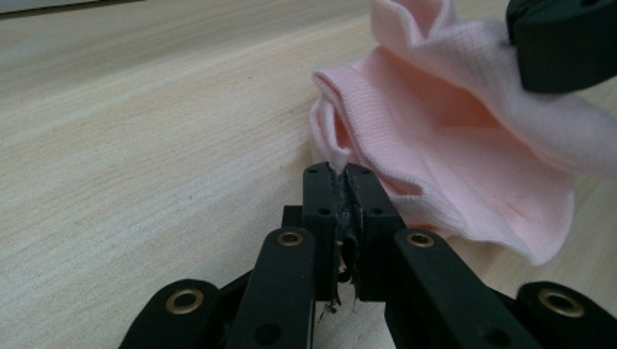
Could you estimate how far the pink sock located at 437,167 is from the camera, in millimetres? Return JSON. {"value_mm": 102}
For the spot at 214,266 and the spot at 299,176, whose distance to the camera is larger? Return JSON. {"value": "spot at 299,176"}
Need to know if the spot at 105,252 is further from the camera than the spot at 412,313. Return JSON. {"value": true}
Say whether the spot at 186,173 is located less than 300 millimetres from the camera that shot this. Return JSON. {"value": true}
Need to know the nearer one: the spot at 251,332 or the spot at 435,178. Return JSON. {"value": "spot at 251,332"}
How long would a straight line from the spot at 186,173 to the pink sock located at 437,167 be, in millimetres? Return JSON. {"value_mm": 84}
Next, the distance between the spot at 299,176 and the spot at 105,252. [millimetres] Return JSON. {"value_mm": 67}
